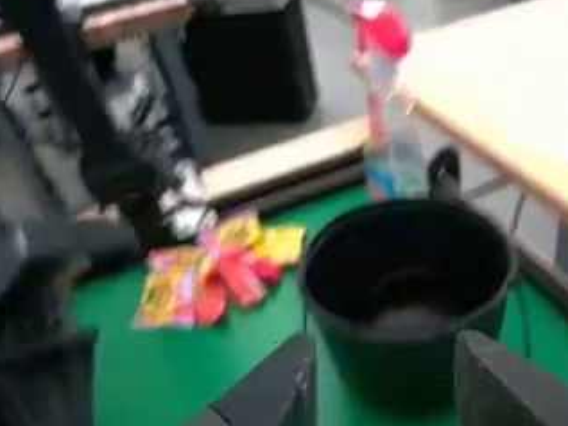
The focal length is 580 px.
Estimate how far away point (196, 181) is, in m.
0.862
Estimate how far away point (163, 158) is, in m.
0.714
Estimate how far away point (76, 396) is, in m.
0.271
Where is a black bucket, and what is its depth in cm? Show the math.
Pixel: (409, 264)
Edge pixels: (374, 403), (426, 202)
Span in the image = sqrt((426 - 374)^2 + (403 - 202)^2) = 208 px
Real span ≈ 18.9 cm
Depth = focal length * real span / span in the image = 580 * 18.9 / 208 = 52.7 cm
